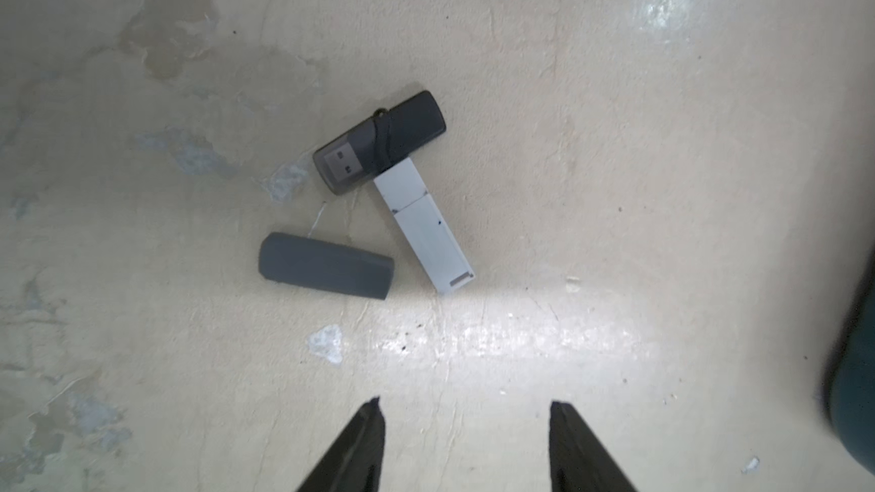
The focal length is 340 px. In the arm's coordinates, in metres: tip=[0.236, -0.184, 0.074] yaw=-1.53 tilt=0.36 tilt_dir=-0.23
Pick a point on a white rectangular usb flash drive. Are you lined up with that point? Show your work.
White rectangular usb flash drive: pixel (402, 189)
Where the gripper would land: (460, 327)
Gap right in the picture ≈ -0.024 m
Gap up in the picture ≈ 0.060 m
Picture right, in the arm's axes = (cos(yaw), sin(yaw)) = (cos(-1.53), sin(-1.53)) = (0.041, -0.999)
Picture up, in the arm's axes = (-sin(yaw), cos(yaw)) = (0.999, 0.041)
Move = gap right × picture right + gap up × picture up = -0.024 × (0.041, -0.999) + 0.060 × (0.999, 0.041) = (0.059, 0.026) m
Goal = tip + move = (0.236, -0.184) + (0.059, 0.026) = (0.295, -0.158) m
Distance to move = √(0.059² + 0.026²) = 0.064 m
Lined up (within 0.02 m)? 0.064 ≥ 0.02, so no
